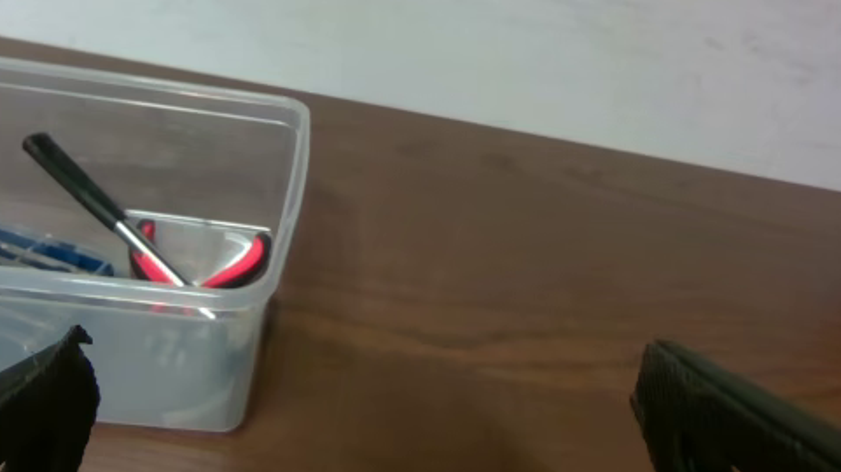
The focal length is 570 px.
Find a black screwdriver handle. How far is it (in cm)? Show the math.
Pixel: (41, 145)
Edge pixels: (30, 136), (117, 222)
Span in the image = √((117 − 30)² + (222 − 136)²) = 122 px
True span ≈ 7.1 cm
Distance from the camera = focal length × true span / span in the image = 570 × 7.1 / 122 = 33.2 cm
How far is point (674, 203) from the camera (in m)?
0.532
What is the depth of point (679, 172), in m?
0.596
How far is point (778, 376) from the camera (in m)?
0.354
